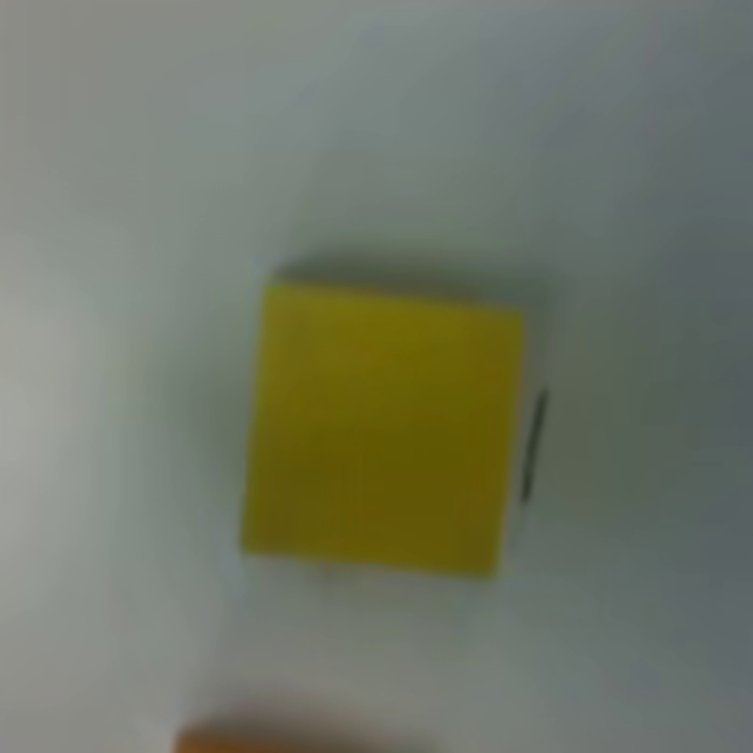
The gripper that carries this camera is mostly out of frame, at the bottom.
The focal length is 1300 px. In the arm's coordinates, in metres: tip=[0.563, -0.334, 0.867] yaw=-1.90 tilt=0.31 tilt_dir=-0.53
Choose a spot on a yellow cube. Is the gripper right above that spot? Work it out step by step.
Yellow cube: at (385, 430)
Spot straight below the gripper: (378, 561)
Error right in the picture ≈ 0.002 m
Error up in the picture ≈ 0.020 m
Picture right, in the arm's axes = (cos(yaw), sin(yaw)) = (cos(-1.90), sin(-1.90)) = (-0.323, -0.946)
Picture up, in the arm's axes = (-sin(yaw), cos(yaw)) = (0.946, -0.323)
Move = error right × picture right + error up × picture up = 0.002 × (-0.323, -0.946) + 0.020 × (0.946, -0.323) = (0.018, -0.008) m
Target = tip + move = (0.563, -0.334) + (0.018, -0.008) = (0.581, -0.342) m
Length of the move = √(0.018² + (-0.008)²) = 0.01970 m
Lined up (within 0.02 m)? 0.01970 < 0.02, so yes
